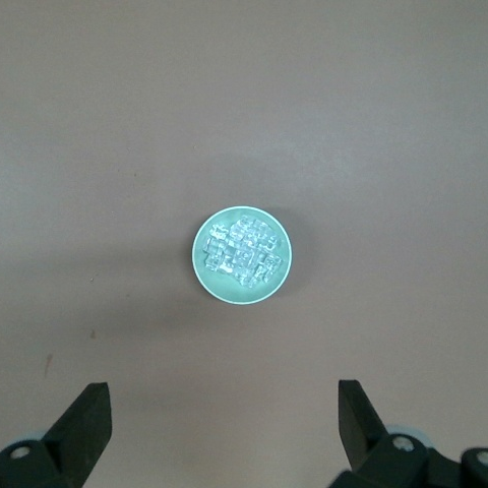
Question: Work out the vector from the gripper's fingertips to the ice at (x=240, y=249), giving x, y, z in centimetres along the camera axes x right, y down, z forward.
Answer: -0.3, -5.4, 39.5

